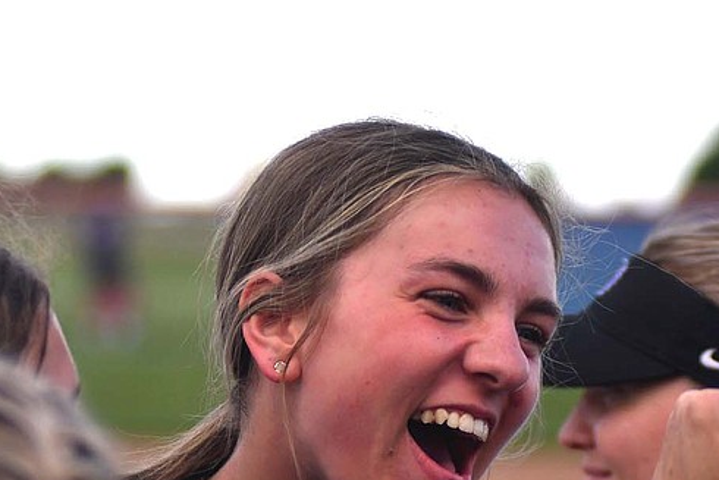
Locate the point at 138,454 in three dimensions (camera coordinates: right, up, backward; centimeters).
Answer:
(-40, -39, -266)

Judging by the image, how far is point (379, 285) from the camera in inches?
88.1

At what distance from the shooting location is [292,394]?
2287 mm

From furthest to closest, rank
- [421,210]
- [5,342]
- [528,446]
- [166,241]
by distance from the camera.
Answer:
[166,241] > [528,446] > [421,210] > [5,342]

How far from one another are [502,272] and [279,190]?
0.40 metres

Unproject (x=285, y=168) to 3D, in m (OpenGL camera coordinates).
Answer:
(-0.12, 0.12, -2.45)

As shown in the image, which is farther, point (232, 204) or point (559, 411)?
point (559, 411)

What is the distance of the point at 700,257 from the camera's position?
2900 millimetres

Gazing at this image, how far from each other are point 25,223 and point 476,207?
0.94m

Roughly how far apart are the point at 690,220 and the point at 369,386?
4.00 ft

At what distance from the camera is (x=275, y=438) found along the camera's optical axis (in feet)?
7.61

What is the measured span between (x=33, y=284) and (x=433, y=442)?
672 millimetres

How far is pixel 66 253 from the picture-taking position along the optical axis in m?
3.09

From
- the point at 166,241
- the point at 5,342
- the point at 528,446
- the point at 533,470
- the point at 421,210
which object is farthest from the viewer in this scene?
the point at 166,241

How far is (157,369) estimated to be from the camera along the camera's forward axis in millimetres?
23720

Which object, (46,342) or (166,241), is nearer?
(46,342)

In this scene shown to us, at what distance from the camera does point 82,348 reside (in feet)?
91.1

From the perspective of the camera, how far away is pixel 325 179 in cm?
236

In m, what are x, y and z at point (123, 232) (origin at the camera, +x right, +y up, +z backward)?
(-4.35, 0.14, -27.33)

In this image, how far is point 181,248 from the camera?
37.5 meters

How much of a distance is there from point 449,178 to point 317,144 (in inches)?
9.7

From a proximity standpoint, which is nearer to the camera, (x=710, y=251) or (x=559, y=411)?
(x=710, y=251)

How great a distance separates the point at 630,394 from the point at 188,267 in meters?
35.9
